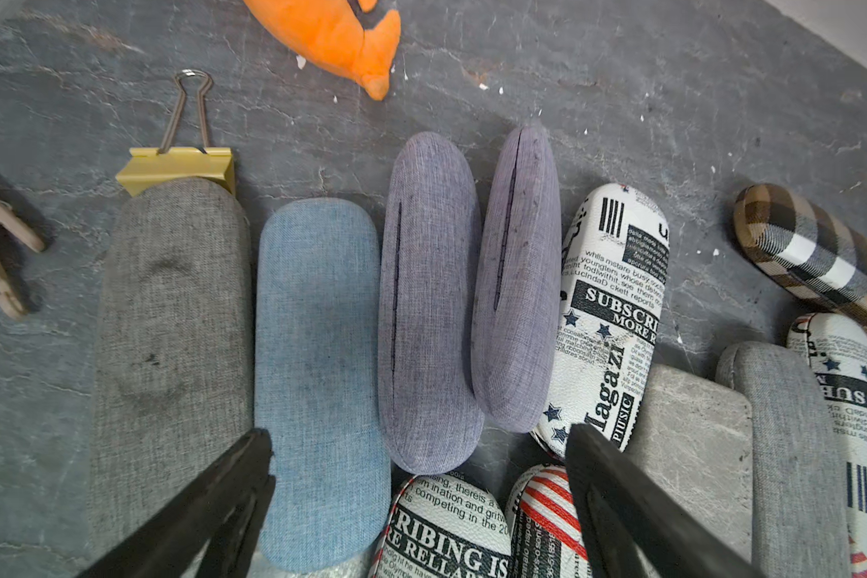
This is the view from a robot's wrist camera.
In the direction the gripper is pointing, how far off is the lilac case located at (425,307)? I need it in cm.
about 6.5 centimetres
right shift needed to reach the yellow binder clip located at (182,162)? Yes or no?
no
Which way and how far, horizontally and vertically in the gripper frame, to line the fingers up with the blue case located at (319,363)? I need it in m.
0.047 metres to the left, then 0.022 metres down
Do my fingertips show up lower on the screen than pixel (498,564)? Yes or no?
no
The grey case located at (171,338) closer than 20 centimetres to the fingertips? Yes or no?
yes
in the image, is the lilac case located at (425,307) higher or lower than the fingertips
higher
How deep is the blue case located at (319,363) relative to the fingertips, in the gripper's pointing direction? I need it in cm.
about 5.7 centimetres
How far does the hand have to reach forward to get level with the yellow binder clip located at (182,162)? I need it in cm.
about 13.0 centimetres
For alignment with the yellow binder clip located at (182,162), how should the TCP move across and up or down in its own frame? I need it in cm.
13.3 centimetres to the left, then 4.7 centimetres up
